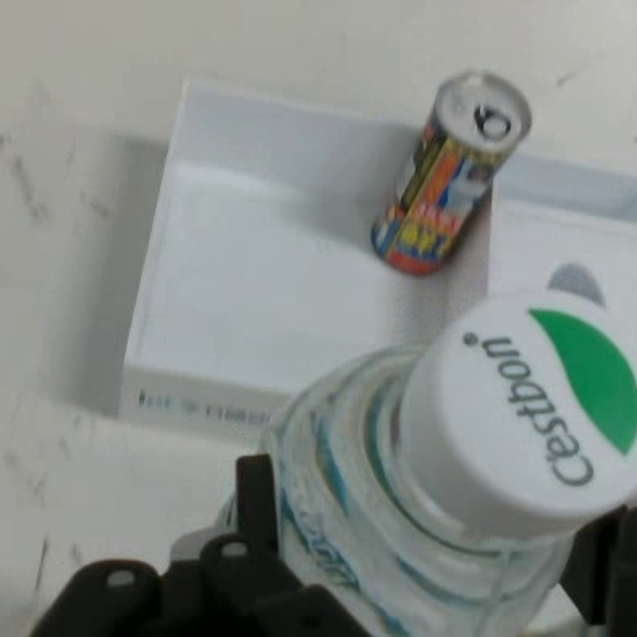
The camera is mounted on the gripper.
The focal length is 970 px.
What would you say the width of the can is? No need to be exact.
Answer:
5 cm.
Guess the length of the can. No need to be exact.
Answer:
14 cm.
i need the depth for the can
No need to be exact.
Answer:
55 cm.
distance camera the white box
No need to be exact.
Answer:
61 cm.
What is the Euclidean distance between the can located at x=447, y=173 and the white box located at x=212, y=303? No need to be exact.
Answer:
16 cm.
